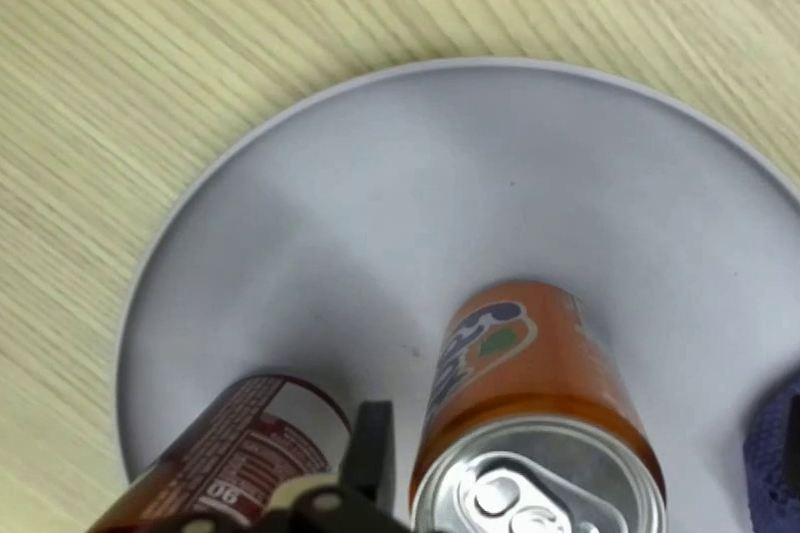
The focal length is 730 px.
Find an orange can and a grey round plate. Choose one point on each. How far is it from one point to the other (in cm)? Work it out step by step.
Orange can: pixel (538, 478), depth ≈ 15.1 cm
Grey round plate: pixel (471, 171), depth ≈ 23.0 cm
Difference across the image ≈ 8.3 cm
Depth difference = 23.0 - 15.1 = 7.9 cm
Distance = sqrt(difference across the image^2 + depth difference^2) = sqrt(8.3^2 + 7.9^2) = 11.5 cm
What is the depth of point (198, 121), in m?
0.236
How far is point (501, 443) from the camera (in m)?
0.149
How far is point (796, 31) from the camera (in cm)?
21.3
